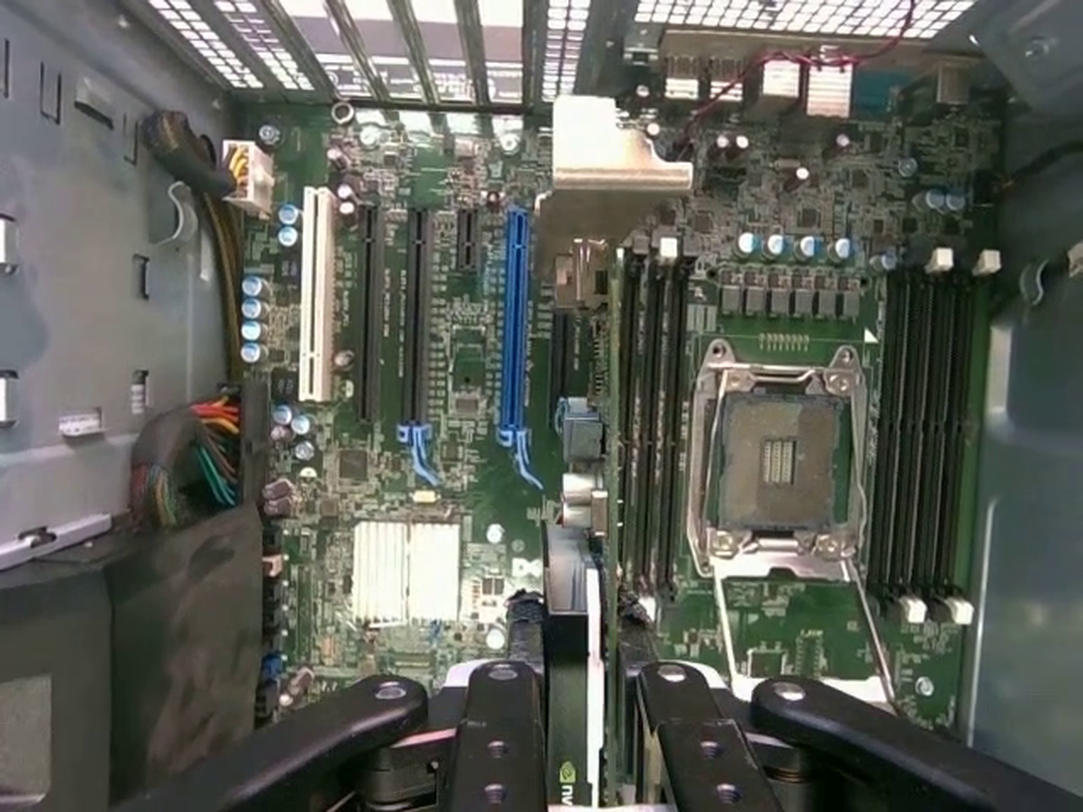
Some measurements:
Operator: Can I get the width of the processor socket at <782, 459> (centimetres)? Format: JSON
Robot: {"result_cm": 8}
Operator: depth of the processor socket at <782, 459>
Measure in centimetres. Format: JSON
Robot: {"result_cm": 29}
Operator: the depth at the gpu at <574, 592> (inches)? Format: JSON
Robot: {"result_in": 6}
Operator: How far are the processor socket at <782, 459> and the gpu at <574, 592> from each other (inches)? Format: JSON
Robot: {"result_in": 7}
